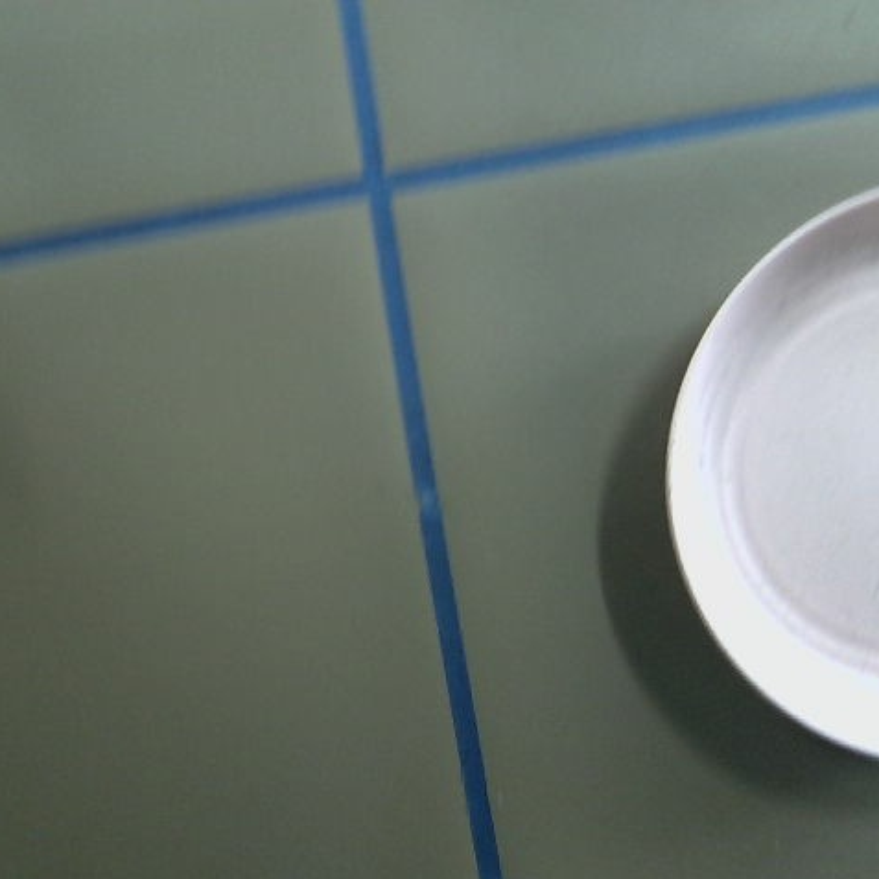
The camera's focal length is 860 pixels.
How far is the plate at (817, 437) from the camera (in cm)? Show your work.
Physical size ≈ 20.6 cm
Edges: (817, 218), (817, 730)
Size in the image = 730 - 218 = 512 px
Depth = focal length × physical size / size in the image = 860 × 20.6 / 512 = 34.6 cm
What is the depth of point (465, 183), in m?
0.37
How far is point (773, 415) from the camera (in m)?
0.36
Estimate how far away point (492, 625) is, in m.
0.37
